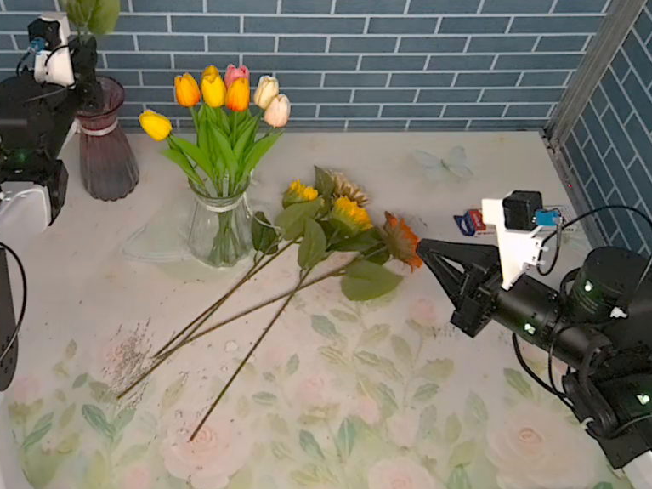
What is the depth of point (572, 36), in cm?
110.9
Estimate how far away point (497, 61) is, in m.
1.149
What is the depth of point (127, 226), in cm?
109.6
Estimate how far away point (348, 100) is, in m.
1.222
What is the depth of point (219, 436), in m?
0.865
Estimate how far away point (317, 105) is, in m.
1.227
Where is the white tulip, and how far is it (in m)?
(265, 89), 0.869 m
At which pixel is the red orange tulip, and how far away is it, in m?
(235, 91), 0.844 m
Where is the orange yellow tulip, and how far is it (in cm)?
(213, 85), 86.3 cm
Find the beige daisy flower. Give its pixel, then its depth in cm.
(342, 185), 106.7 cm
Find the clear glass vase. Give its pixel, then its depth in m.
(221, 234), 1.012 m
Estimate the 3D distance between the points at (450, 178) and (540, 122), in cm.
26.2
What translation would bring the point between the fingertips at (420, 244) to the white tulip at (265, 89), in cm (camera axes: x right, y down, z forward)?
-16.3, -19.8, 17.7
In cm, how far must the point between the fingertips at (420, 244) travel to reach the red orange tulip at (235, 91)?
31.9
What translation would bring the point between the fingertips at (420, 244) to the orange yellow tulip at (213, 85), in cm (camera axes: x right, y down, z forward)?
-23.5, -20.3, 17.1
